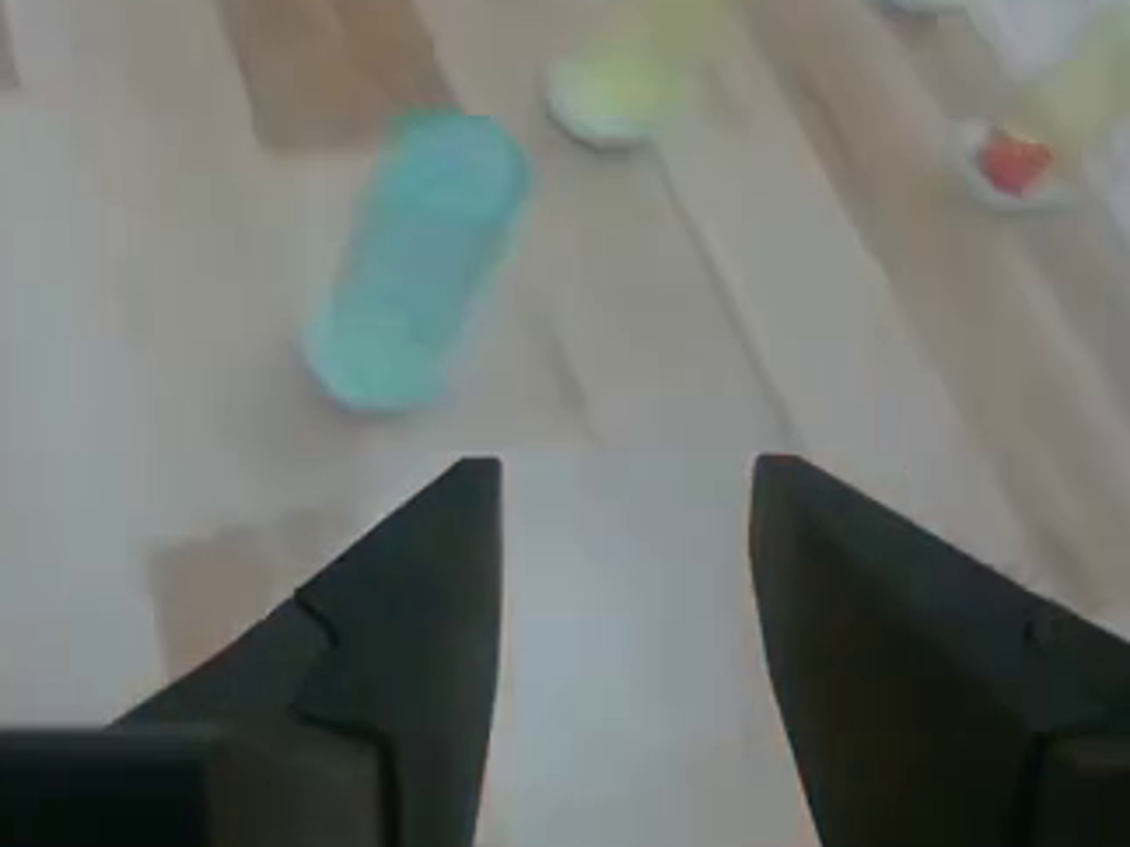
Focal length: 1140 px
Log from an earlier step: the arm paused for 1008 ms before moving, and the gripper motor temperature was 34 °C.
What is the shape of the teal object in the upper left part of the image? The teal object is elongated with rounded ends.
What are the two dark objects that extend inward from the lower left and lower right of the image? The gripper's fingers
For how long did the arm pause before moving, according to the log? The arm paused for 1008 ms before moving.
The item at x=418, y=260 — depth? 7.0 in.
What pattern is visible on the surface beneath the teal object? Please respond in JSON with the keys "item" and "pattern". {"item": "surface", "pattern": "wood-like planks in lighter and darker brown tones"}
